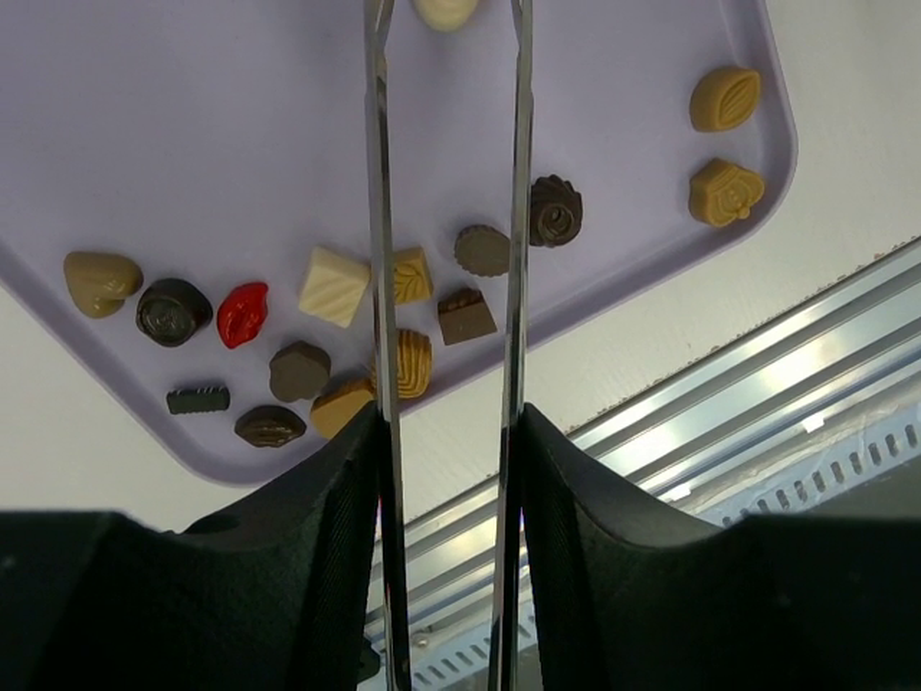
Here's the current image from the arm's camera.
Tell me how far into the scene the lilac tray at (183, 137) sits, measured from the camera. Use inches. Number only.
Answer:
8.5
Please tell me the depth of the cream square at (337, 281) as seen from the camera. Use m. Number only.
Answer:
0.231
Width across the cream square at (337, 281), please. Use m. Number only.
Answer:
0.023
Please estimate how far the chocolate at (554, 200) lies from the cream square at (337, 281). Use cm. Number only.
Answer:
9.3
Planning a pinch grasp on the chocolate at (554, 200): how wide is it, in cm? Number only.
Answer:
2.1
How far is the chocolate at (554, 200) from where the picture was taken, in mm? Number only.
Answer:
223
